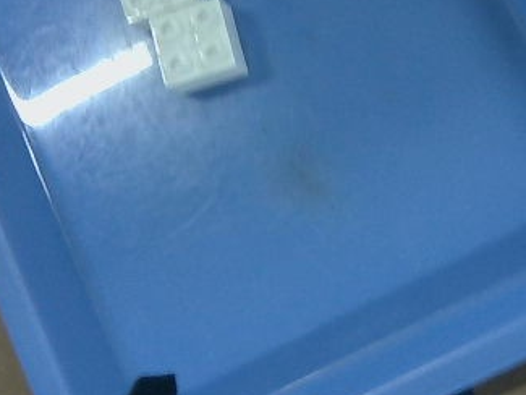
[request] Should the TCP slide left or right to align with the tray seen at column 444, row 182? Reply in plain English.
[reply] Confirmed: right.
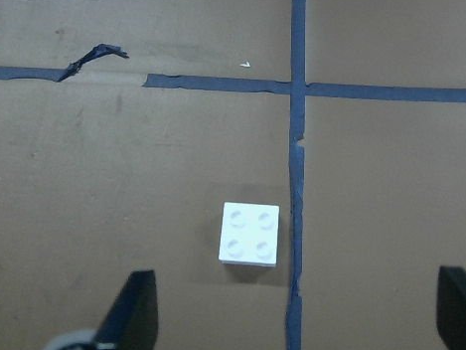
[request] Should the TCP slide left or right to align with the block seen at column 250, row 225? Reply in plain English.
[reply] Confirmed: left.
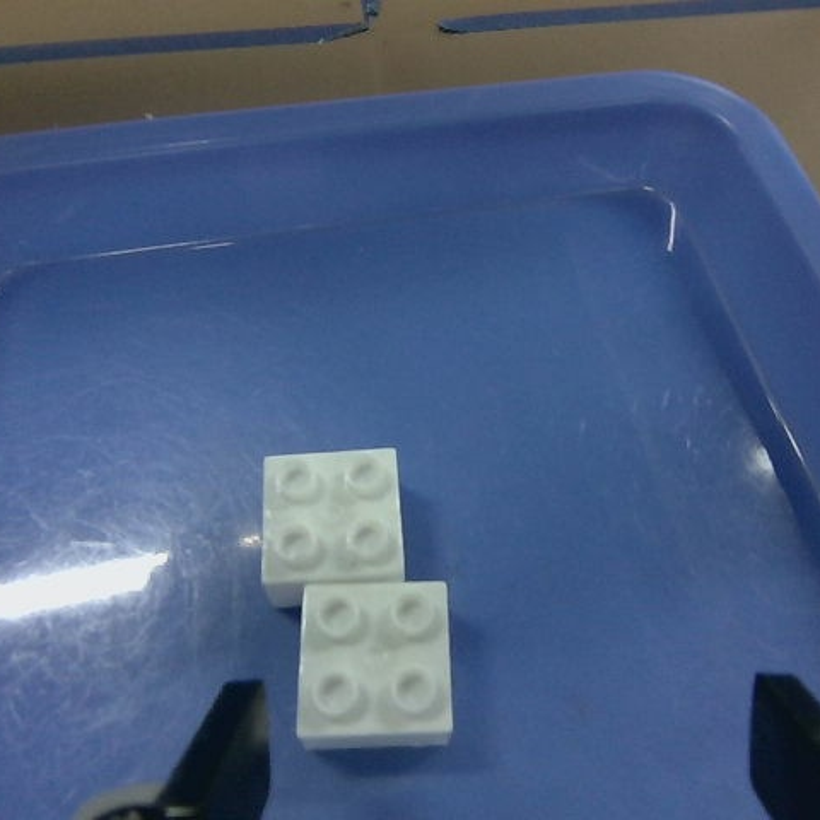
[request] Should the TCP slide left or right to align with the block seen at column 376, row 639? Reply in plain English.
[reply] Confirmed: left.
